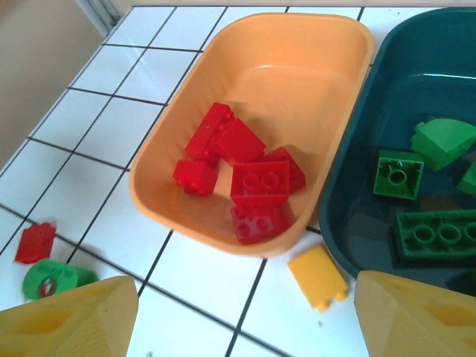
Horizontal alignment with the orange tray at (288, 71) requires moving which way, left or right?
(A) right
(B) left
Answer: A
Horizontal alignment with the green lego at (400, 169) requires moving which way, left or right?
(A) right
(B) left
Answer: A
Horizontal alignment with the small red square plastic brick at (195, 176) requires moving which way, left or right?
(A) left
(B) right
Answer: A
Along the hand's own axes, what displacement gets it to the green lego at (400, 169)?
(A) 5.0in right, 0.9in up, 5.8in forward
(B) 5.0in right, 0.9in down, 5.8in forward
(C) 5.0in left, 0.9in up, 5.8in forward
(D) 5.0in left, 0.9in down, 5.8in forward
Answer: B
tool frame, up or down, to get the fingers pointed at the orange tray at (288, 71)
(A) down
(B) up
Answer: B
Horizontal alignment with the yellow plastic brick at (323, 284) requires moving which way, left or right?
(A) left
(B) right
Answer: B
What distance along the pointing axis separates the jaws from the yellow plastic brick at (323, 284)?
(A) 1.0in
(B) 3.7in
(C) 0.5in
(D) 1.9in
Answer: B
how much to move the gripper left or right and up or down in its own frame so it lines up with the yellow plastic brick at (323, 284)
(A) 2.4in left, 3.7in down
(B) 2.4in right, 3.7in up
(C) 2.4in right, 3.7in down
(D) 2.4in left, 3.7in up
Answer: C
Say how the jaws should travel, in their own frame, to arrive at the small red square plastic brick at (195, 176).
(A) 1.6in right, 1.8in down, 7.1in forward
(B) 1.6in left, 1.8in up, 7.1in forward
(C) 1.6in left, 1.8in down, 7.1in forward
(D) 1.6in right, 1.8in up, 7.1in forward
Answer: C
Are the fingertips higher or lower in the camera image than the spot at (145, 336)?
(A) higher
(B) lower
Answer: A
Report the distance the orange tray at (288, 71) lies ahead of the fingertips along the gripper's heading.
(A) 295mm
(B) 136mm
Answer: A
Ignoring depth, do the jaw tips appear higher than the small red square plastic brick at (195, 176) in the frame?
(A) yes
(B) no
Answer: B
